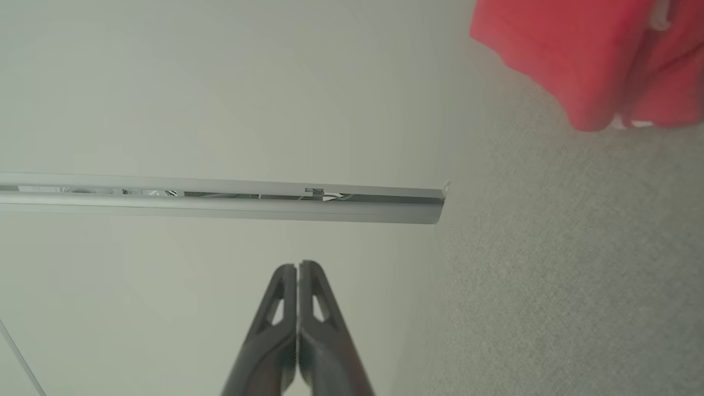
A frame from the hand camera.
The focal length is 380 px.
What's the camera's distance to point <60, 154>?
60.0 cm
Point <60, 154> from point <279, 55>, distance?
42.2 cm
Estimate the true distance between point <191, 255> and point <274, 5>.
48.9 cm
